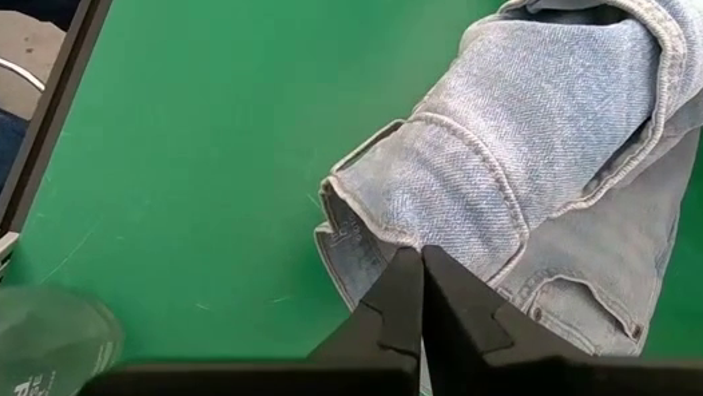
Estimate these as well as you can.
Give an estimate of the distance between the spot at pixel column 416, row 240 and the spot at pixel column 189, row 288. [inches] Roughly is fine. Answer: 8 in
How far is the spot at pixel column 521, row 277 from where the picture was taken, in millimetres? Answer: 313 mm
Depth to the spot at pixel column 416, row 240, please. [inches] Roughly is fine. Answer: 6 in
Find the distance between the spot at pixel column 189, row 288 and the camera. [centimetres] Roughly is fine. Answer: 30 cm
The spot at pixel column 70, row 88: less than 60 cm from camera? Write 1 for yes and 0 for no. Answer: 1
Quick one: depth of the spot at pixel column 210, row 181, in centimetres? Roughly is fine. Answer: 32 cm
